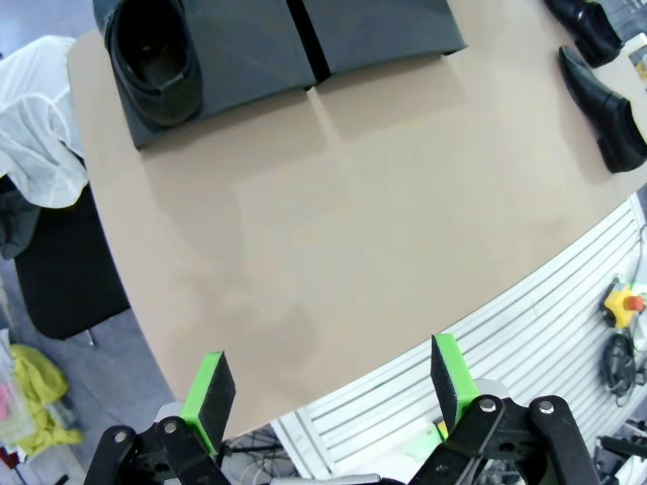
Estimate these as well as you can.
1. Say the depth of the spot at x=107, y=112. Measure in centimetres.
39 centimetres
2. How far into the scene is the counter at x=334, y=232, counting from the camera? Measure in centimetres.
44 centimetres
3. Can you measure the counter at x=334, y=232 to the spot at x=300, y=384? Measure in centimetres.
19 centimetres
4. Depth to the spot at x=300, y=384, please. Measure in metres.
0.42 metres
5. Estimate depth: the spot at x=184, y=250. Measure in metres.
0.40 metres
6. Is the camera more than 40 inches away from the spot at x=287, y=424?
no
